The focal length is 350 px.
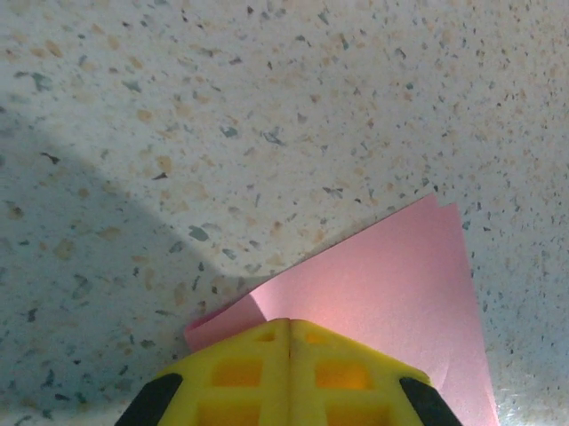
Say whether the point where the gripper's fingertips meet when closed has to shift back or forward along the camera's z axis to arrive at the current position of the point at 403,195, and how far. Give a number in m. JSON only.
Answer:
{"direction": "forward", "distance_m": 0.019}

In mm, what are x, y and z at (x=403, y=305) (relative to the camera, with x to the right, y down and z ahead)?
(39, 31, 115)

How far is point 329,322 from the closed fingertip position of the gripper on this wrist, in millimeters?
15

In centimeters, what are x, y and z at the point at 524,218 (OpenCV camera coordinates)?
(9.9, 0.3, 14.2)

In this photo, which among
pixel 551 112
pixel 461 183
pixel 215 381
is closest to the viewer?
pixel 215 381

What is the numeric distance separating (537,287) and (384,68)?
11.8cm

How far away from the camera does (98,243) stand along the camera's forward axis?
0.075 m

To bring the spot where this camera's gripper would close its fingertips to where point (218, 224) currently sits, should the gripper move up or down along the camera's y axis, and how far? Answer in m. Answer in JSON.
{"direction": "up", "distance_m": 0.031}

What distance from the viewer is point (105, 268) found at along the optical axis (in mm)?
76

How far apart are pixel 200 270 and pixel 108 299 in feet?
0.069

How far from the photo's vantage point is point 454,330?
12.6cm

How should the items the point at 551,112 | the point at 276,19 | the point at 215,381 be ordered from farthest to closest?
the point at 551,112, the point at 276,19, the point at 215,381

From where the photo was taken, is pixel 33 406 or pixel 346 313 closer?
pixel 33 406

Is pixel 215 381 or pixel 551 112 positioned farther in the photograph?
pixel 551 112

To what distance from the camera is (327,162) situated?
0.099 metres

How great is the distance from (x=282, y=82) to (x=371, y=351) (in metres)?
0.070

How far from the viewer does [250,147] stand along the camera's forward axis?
89 millimetres

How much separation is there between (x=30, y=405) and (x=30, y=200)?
0.138 feet

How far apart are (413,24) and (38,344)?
0.135m

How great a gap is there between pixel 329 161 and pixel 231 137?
0.097 ft

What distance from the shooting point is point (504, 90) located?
0.438 ft

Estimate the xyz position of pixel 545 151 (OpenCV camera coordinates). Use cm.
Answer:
(11.2, -2.6, 14.7)

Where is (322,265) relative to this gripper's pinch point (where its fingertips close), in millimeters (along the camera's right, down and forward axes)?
(10, -19, 7)

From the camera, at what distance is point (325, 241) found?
3.95 inches

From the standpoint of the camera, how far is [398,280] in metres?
0.113

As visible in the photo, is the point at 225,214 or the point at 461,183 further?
the point at 461,183

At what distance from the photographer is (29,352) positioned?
70 millimetres
